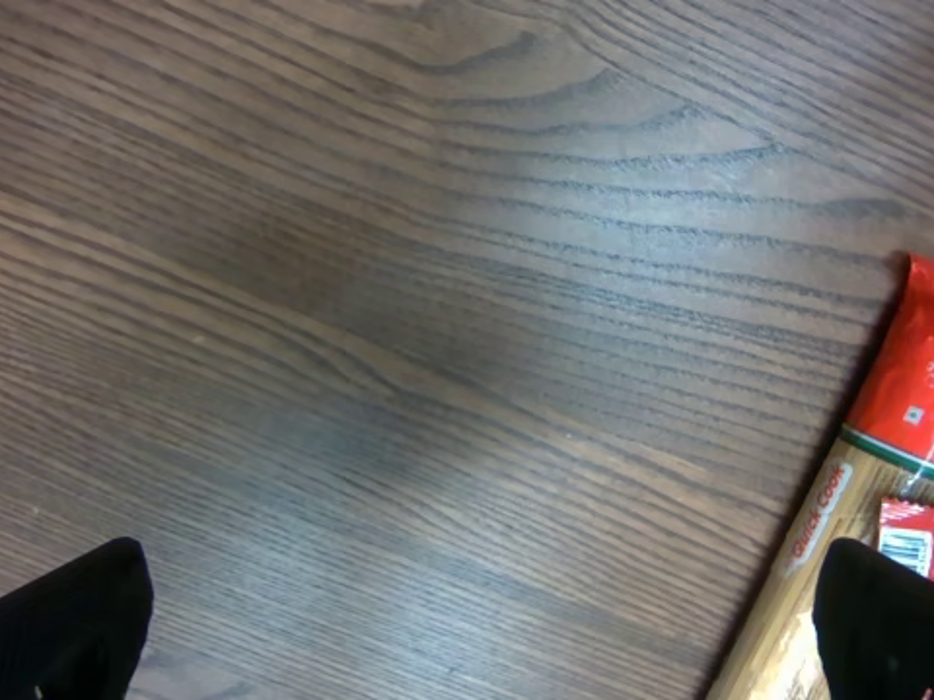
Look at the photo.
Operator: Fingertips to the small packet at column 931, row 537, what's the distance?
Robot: About 19.9 cm
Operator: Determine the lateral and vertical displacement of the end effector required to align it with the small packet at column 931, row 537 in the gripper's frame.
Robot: 15.7 cm right, 7.9 cm down
